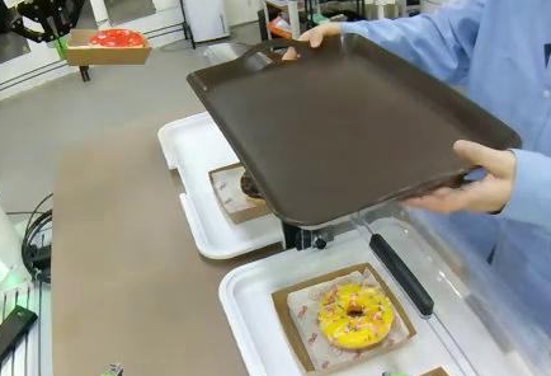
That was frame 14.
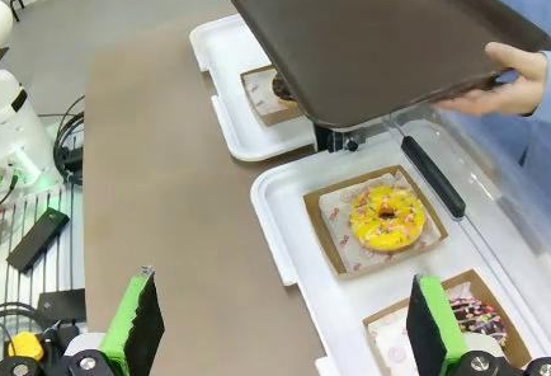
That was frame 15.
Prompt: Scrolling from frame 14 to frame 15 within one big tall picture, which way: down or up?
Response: down

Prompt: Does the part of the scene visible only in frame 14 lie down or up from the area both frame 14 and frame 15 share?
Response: up

